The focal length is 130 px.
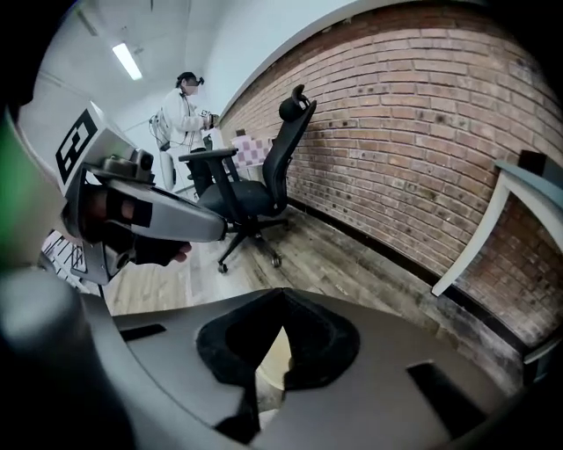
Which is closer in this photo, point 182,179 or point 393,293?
point 393,293

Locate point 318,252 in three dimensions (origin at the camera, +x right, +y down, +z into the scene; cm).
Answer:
(24.1, 20.0, 91.1)

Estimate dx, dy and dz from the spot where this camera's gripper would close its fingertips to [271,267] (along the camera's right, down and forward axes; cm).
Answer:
(-7.7, 23.7, 75.4)

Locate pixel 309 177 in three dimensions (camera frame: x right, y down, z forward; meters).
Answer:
(0.220, -0.414, 1.109)

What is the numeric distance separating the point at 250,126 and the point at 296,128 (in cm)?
140.2

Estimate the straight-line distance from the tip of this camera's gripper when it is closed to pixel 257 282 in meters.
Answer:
0.759

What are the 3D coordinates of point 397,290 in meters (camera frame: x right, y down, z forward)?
(0.643, 0.376, 0.571)

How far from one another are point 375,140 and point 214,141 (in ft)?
12.126

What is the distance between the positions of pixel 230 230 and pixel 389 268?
1.218m

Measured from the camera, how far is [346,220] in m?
0.965

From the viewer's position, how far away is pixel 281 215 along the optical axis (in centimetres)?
137.5

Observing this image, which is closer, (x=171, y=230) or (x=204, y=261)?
(x=171, y=230)

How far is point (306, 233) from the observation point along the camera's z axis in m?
1.099

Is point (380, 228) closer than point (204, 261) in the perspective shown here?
Yes

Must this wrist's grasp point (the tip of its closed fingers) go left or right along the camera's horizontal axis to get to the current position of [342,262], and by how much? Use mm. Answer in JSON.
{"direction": "right", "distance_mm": 390}

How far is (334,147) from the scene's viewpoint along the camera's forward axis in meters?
0.775

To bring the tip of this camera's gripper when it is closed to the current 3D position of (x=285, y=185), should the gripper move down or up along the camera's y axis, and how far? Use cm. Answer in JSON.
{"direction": "up", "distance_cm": 29.1}

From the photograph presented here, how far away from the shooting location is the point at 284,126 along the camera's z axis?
807 mm

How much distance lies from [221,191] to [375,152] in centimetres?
81.6

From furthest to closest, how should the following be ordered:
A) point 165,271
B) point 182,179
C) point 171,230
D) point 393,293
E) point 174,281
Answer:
point 182,179 → point 165,271 → point 174,281 → point 393,293 → point 171,230

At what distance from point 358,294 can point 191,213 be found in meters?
0.812

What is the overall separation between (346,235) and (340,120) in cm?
81.5

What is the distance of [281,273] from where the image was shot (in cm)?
81.5

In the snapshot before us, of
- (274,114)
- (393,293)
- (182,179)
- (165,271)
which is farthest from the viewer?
(182,179)

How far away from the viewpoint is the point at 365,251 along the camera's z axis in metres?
0.842

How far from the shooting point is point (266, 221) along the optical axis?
3.570 feet

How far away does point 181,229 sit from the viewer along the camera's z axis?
8.5 cm
